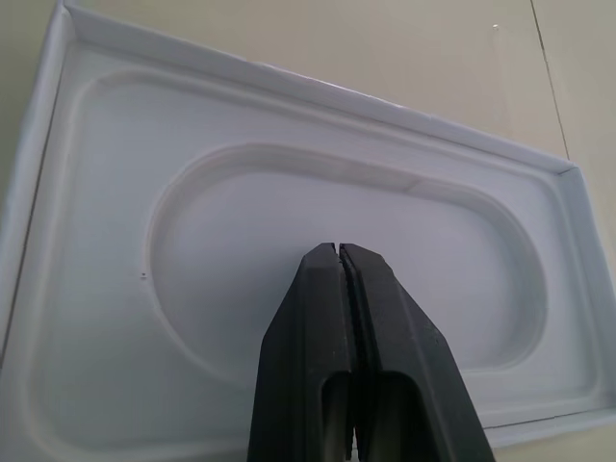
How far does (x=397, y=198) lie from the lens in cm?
12.4

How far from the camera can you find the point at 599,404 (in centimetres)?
13.3

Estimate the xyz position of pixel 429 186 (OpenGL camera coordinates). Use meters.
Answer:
(0.043, 0.015, -0.128)

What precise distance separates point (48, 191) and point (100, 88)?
0.030 m

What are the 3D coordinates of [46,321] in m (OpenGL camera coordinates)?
(-0.051, -0.018, -0.074)

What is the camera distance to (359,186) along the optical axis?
11.8cm

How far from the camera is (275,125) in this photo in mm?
108

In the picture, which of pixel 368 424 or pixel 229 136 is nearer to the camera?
pixel 368 424

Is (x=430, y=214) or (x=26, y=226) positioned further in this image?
(x=430, y=214)

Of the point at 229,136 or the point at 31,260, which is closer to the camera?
the point at 31,260

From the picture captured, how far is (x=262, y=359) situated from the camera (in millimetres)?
62

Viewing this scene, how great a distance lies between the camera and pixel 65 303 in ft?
0.251

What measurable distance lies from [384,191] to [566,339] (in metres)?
0.087

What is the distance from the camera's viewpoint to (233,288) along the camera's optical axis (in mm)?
93

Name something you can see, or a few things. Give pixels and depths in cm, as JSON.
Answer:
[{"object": "moulded tray", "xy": [115, 241], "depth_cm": 8.4}]

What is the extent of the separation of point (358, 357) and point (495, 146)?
0.381 ft

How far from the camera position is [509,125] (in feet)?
0.601

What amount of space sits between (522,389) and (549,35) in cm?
23.3
